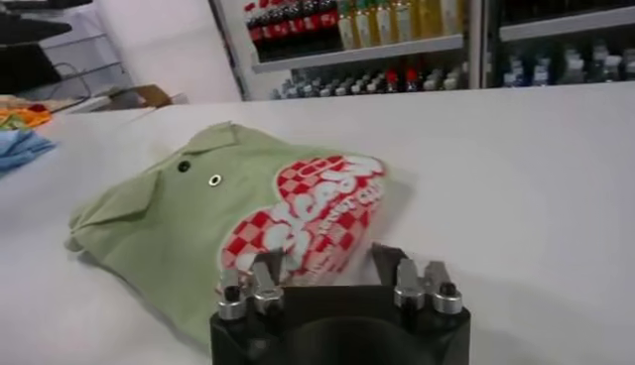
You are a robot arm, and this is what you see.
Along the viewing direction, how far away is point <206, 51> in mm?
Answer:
2281 mm.
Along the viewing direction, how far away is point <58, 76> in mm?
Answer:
1384 mm.
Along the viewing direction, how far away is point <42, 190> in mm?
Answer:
506 mm.
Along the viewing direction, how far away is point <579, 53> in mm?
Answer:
1025 mm.
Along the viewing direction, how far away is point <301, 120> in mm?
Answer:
489 mm.
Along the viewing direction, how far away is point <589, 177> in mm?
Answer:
240 mm.
